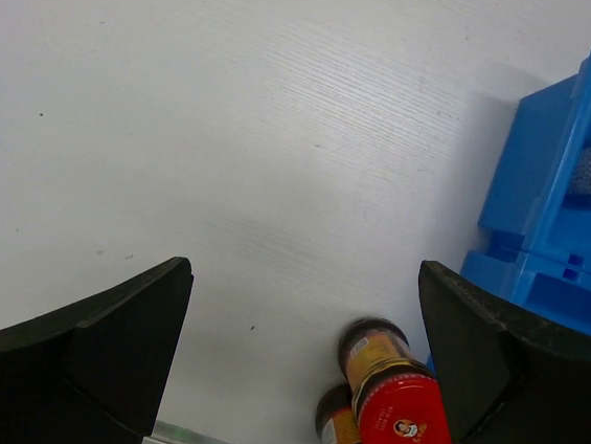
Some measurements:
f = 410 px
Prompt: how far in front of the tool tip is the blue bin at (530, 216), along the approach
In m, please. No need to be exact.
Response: 0.11 m from the fingertips.

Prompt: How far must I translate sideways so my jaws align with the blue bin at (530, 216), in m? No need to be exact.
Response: Roughly 0.16 m to the right.

